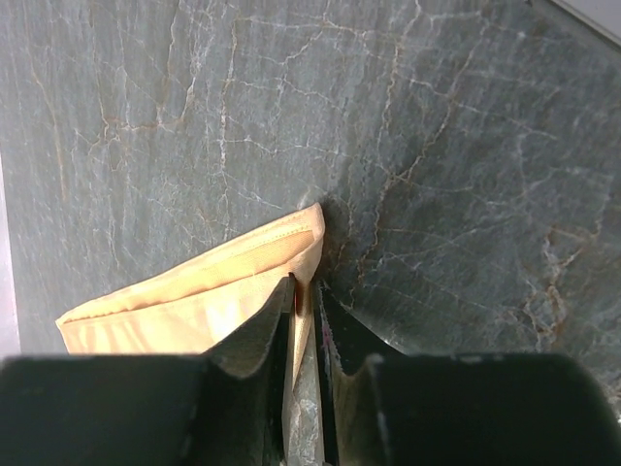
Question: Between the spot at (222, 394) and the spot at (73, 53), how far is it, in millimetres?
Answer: The Euclidean distance from the spot at (73, 53) to the spot at (222, 394) measures 280 millimetres.

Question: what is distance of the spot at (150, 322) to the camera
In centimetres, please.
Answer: The spot at (150, 322) appears at a camera distance of 27.4 centimetres.

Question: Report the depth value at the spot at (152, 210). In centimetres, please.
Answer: Relative to the camera, the spot at (152, 210) sits at a depth of 22.8 centimetres.

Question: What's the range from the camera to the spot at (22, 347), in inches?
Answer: Along the camera's viewing axis, the spot at (22, 347) is 28.3 inches out.

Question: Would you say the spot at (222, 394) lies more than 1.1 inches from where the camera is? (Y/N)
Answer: Y

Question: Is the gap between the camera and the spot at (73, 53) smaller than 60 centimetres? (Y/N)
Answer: Y

